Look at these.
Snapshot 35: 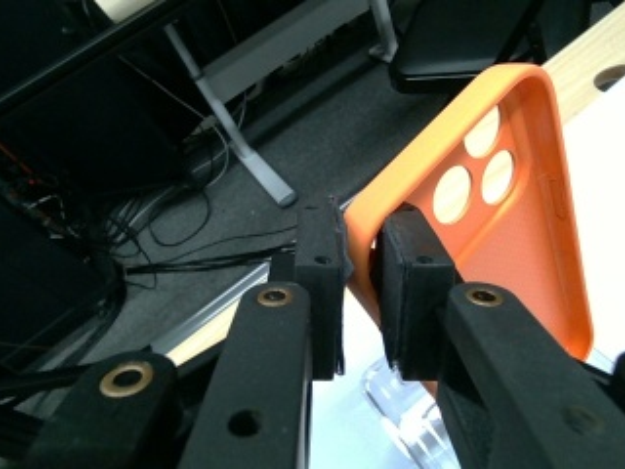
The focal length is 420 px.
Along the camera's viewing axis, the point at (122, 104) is 1.39 meters out.
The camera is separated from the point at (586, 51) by 0.45 meters.
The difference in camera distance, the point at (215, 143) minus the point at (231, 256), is 0.47 meters.
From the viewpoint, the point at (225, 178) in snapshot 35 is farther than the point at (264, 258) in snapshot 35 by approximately 0.34 meters.
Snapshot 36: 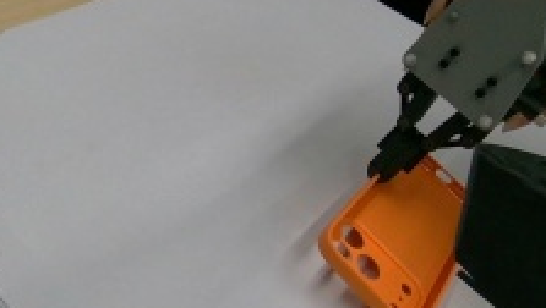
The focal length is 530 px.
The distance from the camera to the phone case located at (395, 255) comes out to 0.36 meters.
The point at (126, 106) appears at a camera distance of 0.38 meters.
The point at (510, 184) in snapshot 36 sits 0.09 meters from the camera.
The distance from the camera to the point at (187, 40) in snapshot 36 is 0.47 meters.
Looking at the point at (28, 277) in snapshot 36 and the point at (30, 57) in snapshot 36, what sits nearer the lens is the point at (28, 277) in snapshot 36.
